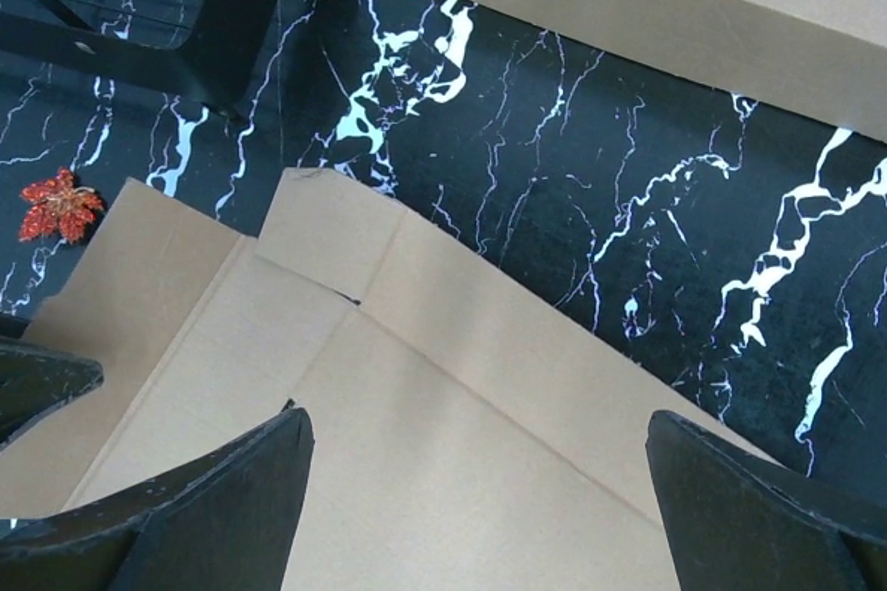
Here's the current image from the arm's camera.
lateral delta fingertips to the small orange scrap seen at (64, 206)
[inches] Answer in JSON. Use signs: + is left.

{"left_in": 9}

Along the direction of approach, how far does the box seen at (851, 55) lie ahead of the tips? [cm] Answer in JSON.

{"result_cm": 15}

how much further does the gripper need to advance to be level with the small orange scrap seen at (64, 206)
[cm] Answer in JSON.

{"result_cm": 19}

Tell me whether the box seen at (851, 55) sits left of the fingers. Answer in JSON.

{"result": false}

